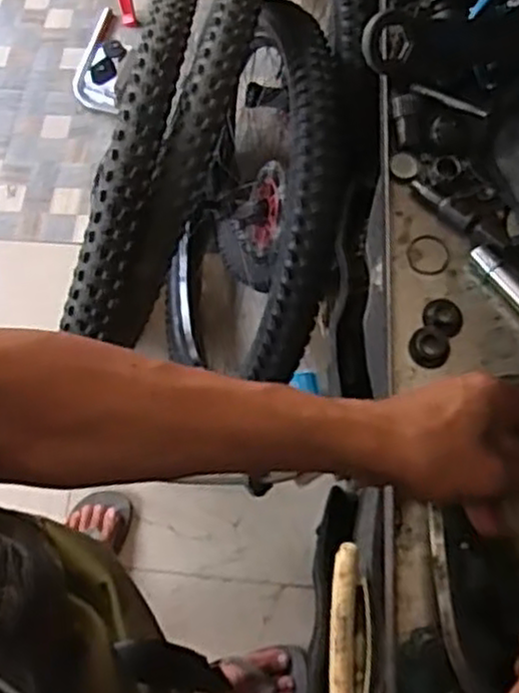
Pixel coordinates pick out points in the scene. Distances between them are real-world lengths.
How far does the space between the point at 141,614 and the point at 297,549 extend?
34.54 inches

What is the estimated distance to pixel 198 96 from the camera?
86.7cm

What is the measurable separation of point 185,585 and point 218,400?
1.025 m

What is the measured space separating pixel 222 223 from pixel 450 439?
85.5cm

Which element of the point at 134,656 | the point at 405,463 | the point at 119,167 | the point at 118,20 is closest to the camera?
the point at 405,463

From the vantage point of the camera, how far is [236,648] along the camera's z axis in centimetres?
134.7

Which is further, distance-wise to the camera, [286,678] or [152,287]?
[286,678]

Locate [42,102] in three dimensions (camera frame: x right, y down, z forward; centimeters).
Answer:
(-53.0, -59.2, 168.7)

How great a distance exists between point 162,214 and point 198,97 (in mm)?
152

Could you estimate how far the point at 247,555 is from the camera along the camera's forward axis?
1411 mm

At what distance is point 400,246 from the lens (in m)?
0.628

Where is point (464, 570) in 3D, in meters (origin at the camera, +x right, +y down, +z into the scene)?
(0.144, 0.149, 0.577)

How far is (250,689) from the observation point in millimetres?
1300

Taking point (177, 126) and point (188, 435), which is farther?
point (177, 126)

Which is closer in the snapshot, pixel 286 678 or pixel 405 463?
pixel 405 463

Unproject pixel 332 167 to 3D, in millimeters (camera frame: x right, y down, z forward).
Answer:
(90, -221, 876)

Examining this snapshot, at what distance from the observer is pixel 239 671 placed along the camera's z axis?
131.1cm

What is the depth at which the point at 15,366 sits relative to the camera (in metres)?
0.400

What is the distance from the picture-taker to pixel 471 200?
0.630 meters

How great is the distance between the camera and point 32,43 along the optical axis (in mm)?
1746

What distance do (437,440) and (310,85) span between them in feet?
1.991

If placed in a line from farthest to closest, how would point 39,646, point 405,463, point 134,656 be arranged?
1. point 134,656
2. point 405,463
3. point 39,646

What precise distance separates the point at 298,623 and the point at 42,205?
3.166 ft
